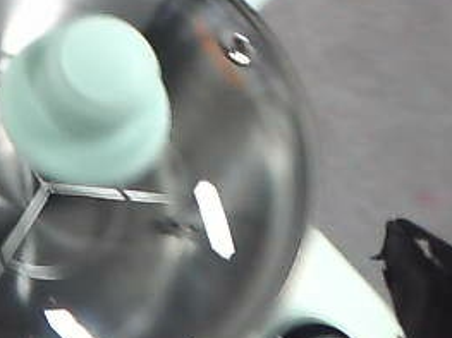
Which way should the wrist camera pan, left or right, to bring the lid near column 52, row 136 to the middle of the image?
A. left B. right
Answer: A
Measured horizontally, which side edge of the photo is a shorter distance from the smooth rounded green knob: right or left?
A. left B. right
Answer: A
If you cut the photo in half but wanted to keep the lid, which half would you keep, right or left?
A. left B. right
Answer: A
